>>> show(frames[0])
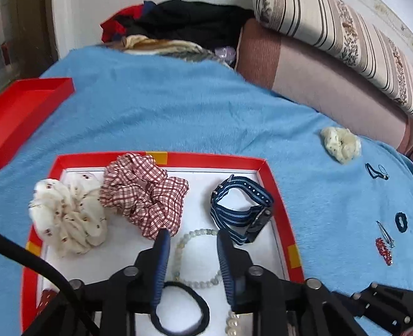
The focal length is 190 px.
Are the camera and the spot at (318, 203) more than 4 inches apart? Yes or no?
yes
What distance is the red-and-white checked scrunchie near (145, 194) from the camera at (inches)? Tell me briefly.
It's roughly 6.7 inches from the lens.
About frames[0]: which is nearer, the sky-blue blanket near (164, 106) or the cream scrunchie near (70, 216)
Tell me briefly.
The cream scrunchie, it seems.
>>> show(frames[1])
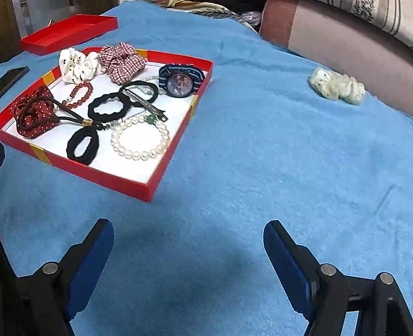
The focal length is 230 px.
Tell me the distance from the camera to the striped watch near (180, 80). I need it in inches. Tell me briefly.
Maybe 11.4 inches.
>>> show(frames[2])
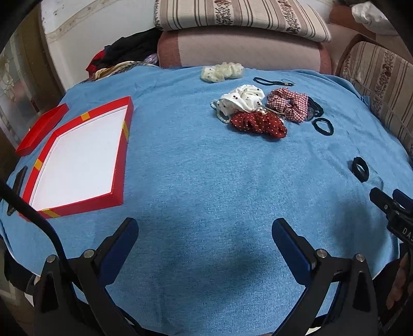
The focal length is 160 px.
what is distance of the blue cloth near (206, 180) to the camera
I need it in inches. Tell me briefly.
Depth: 7.7 inches.
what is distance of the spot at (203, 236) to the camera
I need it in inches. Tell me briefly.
6.1 inches.
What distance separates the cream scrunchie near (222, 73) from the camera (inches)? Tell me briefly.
The depth is 14.3 inches.
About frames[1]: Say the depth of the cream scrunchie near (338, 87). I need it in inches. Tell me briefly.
Close to 14.2 inches.
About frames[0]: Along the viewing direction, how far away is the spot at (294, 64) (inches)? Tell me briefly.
That's 17.2 inches.
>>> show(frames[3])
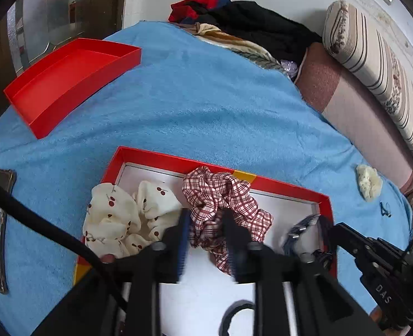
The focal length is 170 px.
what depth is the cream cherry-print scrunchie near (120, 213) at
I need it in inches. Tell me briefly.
The cream cherry-print scrunchie near (120, 213) sits about 3.9 inches away.
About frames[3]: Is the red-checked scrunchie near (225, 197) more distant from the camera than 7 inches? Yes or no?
no
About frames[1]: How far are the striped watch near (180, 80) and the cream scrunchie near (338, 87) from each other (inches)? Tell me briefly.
It comes to 11.8 inches.
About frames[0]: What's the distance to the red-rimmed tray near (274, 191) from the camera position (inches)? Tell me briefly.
It's about 8.6 inches away.
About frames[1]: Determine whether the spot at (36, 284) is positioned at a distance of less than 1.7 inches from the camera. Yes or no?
no
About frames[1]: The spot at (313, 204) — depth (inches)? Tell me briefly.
Roughly 8.9 inches.
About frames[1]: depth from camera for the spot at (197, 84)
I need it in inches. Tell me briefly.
Approximately 12.0 inches.
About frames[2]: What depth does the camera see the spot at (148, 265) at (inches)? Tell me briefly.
Depth: 5.4 inches.
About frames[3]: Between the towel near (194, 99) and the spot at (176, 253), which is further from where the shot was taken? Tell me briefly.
I'd go with the towel near (194, 99).
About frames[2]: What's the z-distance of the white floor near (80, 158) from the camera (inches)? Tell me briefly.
That's 9.1 inches.
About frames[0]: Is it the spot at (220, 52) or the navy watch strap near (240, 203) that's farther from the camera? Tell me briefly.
The spot at (220, 52) is more distant.
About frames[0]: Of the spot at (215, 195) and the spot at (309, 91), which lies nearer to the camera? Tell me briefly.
That would be the spot at (215, 195).
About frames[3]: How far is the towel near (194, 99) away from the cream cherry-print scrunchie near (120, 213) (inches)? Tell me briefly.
I get 7.5 inches.
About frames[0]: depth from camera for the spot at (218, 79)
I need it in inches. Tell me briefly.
About 16.5 inches.
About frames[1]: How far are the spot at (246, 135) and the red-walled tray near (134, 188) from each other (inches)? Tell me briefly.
About 6.1 inches.
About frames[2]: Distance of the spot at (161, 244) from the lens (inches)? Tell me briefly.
About 5.9 inches from the camera.
